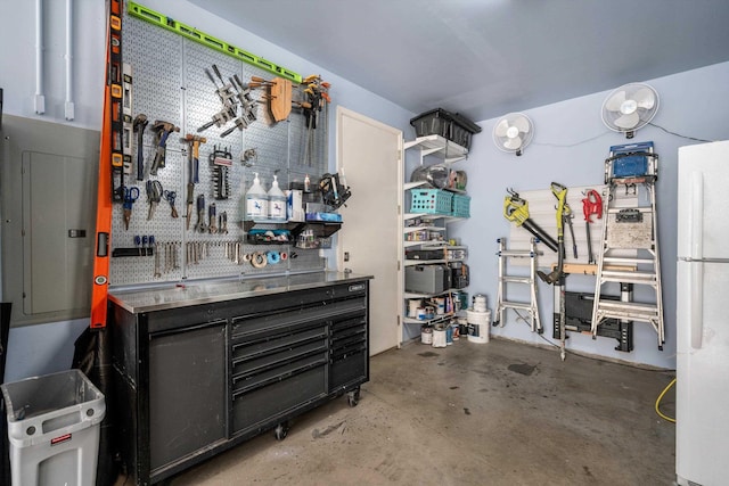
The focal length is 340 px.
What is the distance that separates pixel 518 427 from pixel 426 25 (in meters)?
2.76

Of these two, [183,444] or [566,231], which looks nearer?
[183,444]

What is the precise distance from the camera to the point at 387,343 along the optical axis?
11.8ft

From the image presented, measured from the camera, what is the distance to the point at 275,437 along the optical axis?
2.04 m

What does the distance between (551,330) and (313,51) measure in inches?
145

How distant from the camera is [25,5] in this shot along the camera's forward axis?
5.34ft

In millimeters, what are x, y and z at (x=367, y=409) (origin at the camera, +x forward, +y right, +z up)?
(2391, 20, -1175)

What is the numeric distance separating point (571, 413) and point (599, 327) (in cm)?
129

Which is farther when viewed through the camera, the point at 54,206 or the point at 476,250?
the point at 476,250

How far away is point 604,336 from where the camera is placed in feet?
10.8

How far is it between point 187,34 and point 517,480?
10.3ft

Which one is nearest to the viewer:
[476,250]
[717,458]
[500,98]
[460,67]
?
[717,458]

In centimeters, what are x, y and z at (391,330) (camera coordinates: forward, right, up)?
(365, 29, -95)

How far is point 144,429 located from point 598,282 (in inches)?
142

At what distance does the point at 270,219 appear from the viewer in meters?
2.36

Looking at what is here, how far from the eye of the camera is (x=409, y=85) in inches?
129

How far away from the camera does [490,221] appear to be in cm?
412

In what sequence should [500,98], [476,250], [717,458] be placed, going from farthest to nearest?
[476,250]
[500,98]
[717,458]

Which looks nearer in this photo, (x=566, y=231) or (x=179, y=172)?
(x=179, y=172)

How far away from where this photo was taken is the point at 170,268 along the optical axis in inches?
80.4

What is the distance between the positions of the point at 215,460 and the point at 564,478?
1.83m

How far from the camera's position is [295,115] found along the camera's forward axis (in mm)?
2721

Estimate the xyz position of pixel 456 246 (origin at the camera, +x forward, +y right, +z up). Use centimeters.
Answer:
(413, 112, -4)
